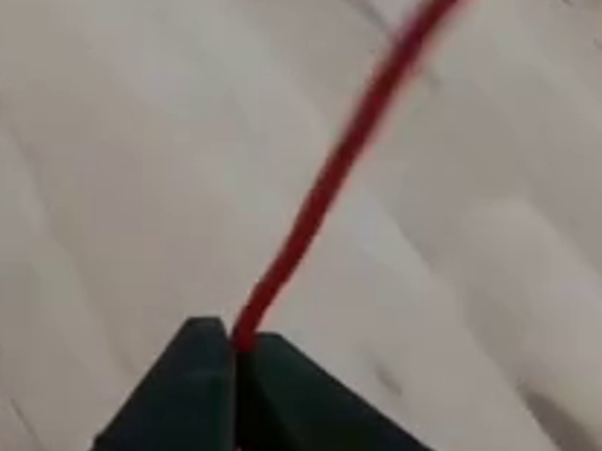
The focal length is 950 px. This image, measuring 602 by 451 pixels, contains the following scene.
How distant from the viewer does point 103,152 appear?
0.249 meters

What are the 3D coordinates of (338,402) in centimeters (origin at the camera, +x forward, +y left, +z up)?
(8.8, -0.3, -1.6)

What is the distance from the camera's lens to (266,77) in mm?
287

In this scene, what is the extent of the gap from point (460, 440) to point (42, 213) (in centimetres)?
11.2

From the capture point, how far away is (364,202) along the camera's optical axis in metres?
0.263

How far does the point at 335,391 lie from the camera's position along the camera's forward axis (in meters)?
0.090

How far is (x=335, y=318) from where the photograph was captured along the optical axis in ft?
0.767

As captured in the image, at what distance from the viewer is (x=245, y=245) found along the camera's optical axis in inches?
9.51

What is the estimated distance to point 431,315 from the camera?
24.3 cm

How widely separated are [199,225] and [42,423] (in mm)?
69

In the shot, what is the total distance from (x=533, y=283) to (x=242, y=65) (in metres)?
0.105

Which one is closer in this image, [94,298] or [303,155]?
[94,298]

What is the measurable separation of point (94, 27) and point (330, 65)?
74 millimetres

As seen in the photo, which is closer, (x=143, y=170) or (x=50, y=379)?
(x=50, y=379)

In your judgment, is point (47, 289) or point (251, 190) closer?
point (47, 289)

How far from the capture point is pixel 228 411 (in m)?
0.084

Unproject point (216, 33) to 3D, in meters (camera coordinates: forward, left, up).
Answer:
(0.295, 0.027, 0.060)
